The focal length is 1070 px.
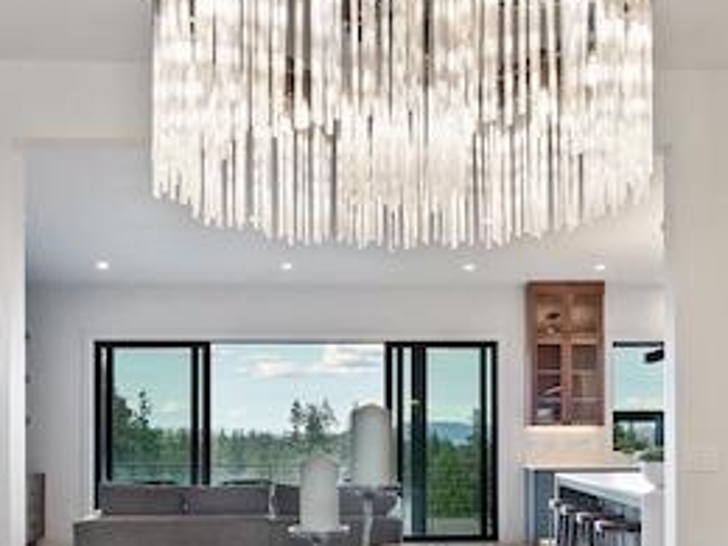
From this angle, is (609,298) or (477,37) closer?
(477,37)

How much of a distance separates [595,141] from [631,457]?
29.3 feet

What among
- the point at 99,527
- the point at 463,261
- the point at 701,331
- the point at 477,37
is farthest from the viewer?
the point at 463,261

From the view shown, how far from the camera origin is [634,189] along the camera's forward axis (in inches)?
96.7

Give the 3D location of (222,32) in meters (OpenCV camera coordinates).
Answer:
(-0.27, -0.47, 2.19)

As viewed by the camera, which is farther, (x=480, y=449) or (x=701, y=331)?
(x=480, y=449)

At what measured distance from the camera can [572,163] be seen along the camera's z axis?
2.39m

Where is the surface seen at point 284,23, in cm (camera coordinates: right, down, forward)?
(-15, -47, 214)

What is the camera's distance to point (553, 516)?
9.83m

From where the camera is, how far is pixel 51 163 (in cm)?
683

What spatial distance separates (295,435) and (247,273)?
189cm

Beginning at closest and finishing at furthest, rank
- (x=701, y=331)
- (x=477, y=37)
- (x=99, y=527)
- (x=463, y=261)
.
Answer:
(x=477, y=37), (x=701, y=331), (x=99, y=527), (x=463, y=261)

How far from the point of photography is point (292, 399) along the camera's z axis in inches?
447

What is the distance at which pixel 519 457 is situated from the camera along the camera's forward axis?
10722mm

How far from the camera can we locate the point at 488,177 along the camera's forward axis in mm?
2503

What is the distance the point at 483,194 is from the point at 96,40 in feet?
8.27

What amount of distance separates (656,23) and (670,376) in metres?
1.47

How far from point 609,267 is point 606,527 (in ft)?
12.3

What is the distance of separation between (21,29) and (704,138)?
2.87 meters

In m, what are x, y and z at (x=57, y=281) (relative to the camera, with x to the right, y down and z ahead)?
(-3.13, 0.11, 11.20)

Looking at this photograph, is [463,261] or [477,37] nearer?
[477,37]

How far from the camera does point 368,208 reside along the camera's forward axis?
2.62 metres

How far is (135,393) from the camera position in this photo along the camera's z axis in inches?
446
